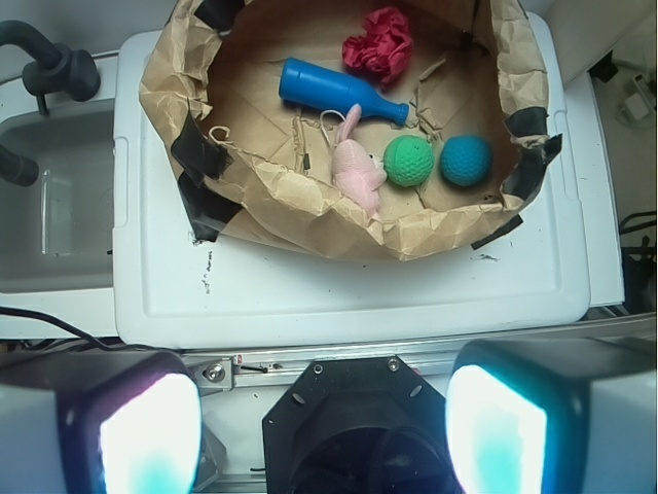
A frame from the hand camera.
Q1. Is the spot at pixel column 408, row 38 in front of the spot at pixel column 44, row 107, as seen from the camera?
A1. yes

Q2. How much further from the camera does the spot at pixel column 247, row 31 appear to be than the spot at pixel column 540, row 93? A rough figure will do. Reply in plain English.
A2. The spot at pixel column 247, row 31 sits deeper in the scene than the spot at pixel column 540, row 93, by 11cm.

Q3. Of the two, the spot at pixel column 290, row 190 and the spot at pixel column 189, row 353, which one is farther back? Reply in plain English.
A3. Of the spot at pixel column 290, row 190 and the spot at pixel column 189, row 353, the camera is farther from the spot at pixel column 189, row 353.

